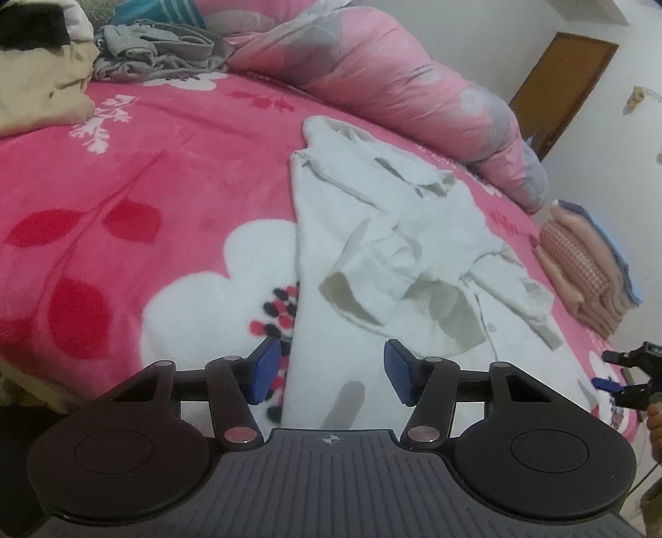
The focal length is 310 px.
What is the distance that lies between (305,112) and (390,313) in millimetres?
464

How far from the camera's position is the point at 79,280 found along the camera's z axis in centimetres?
13.0

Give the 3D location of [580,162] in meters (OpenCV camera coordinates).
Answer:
(1.568, -0.700, 1.415)

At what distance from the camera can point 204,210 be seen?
8.66 inches

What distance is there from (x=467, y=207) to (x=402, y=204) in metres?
0.233

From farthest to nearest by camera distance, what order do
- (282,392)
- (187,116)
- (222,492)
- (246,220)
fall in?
(187,116), (246,220), (282,392), (222,492)

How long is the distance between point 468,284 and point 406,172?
0.927 ft

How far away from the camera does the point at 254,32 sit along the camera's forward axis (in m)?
0.498

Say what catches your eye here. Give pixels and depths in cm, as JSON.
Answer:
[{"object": "pink bed", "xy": [145, 174], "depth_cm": 21.3}, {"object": "crumpled white garment", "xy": [396, 249], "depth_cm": 25.6}]

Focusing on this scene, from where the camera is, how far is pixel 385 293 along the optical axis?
8.96 inches

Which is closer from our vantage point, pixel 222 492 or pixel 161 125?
pixel 222 492

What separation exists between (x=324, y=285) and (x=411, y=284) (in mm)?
73

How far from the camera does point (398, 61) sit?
0.576 meters

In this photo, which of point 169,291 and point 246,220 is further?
point 246,220

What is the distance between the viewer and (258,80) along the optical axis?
577 millimetres

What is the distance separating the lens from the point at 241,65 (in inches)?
21.03

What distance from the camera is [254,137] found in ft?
1.174

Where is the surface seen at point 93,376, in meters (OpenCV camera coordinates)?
(-0.115, 0.050, 0.109)
